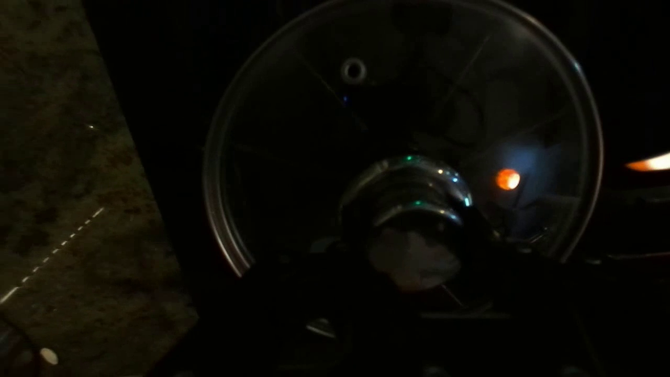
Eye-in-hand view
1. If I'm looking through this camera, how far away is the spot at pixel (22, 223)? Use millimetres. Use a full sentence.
The spot at pixel (22, 223) lies at roughly 307 mm from the camera.
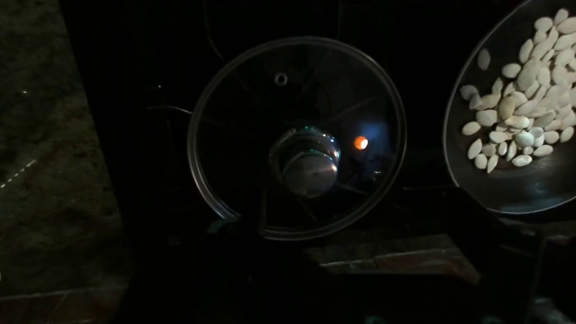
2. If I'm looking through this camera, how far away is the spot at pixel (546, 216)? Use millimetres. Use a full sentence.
The spot at pixel (546, 216) lies at roughly 401 mm from the camera.
